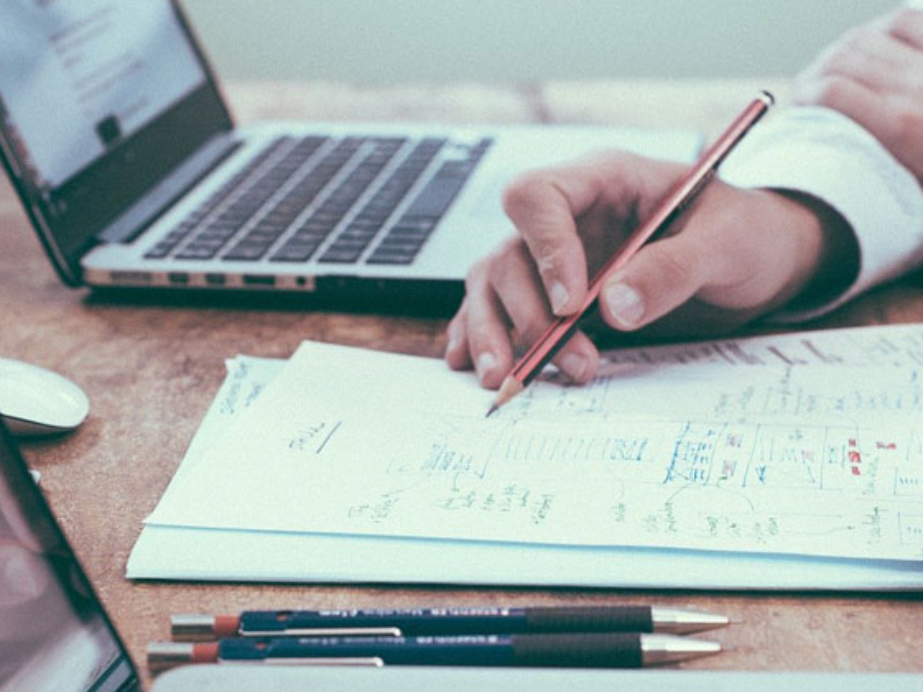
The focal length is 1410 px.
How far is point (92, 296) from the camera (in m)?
0.607
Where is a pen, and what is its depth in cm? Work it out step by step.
Position in the image: (443, 651)
Opposite edges: (147, 651), (719, 648)
Span in pixels = sqrt((719 - 147)**2 + (651 - 648)**2) = 572 px
Real span ~ 14.3 cm
Depth = focal length * real span / span in pixels = 1410 * 14.3 / 572 = 35.2 cm
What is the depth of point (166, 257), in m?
0.600
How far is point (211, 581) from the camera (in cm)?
39.7
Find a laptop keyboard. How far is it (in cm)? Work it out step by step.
Position in the image: (328, 202)
Opposite edges: (145, 253), (489, 147)
Span in pixels = sqrt((489 - 145)**2 + (253 - 147)**2) = 360 px
Real span ~ 16.7 cm
Depth = focal length * real span / span in pixels = 1410 * 16.7 / 360 = 65.4 cm
